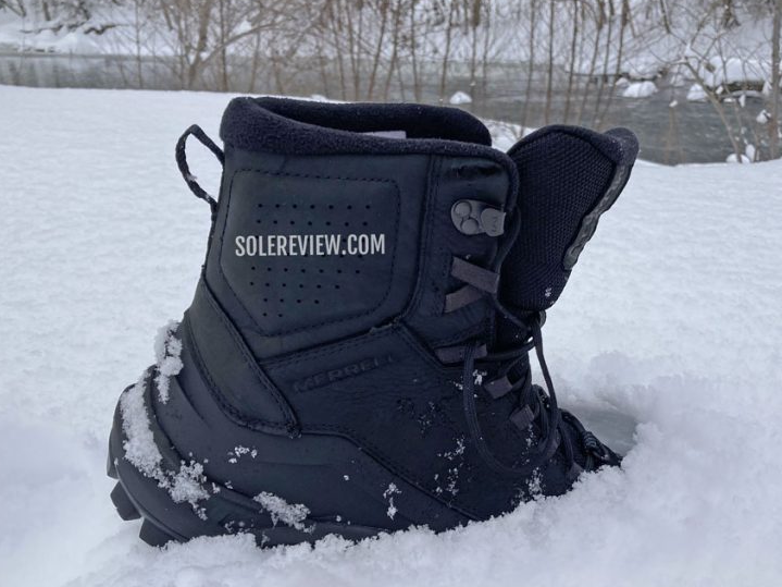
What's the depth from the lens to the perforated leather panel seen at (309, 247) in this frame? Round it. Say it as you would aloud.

Fifty-one centimetres.

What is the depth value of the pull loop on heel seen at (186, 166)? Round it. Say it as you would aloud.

Fifty-seven centimetres.

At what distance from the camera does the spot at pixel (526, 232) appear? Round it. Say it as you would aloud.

Fifty-four centimetres.

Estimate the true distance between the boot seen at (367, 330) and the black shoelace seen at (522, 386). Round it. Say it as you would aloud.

Ten centimetres.

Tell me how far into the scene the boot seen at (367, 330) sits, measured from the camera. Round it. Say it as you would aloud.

Fifty-two centimetres.

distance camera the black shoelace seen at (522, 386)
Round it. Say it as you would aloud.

Fifty-seven centimetres.

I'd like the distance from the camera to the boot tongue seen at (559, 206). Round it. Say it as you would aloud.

Fifty-three centimetres.

